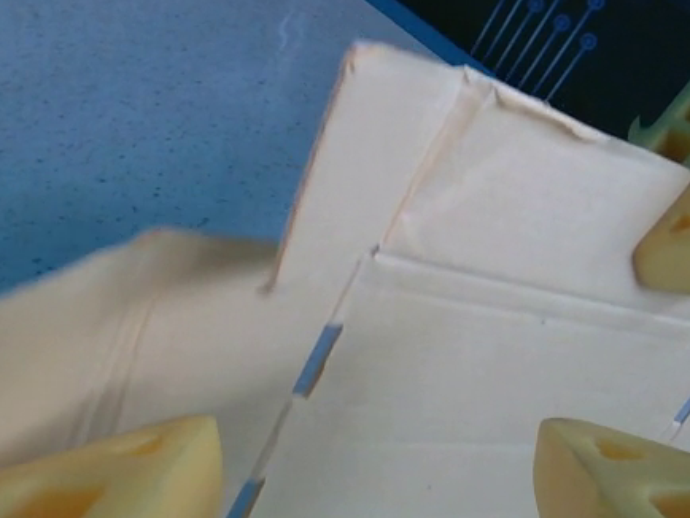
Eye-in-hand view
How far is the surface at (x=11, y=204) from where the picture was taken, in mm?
393

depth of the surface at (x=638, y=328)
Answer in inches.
6.5

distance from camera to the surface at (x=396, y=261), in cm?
12.0

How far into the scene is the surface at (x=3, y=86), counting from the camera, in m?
0.452

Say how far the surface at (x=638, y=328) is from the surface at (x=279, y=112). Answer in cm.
42.7

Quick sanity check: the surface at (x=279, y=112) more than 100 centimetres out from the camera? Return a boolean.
False

